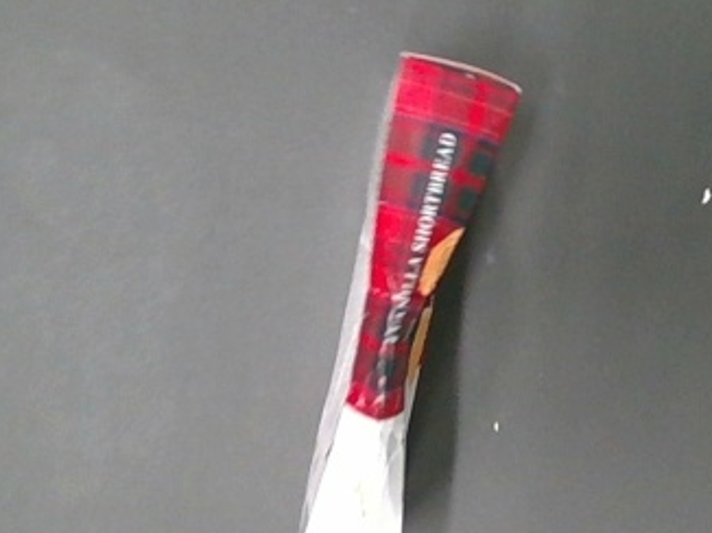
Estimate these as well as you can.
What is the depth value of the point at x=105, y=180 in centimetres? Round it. Approx. 39 centimetres
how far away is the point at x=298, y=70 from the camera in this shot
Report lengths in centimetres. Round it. Approx. 38 centimetres
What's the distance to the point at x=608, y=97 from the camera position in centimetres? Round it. Approx. 39 centimetres
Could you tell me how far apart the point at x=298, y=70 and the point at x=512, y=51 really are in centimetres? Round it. Approx. 10 centimetres
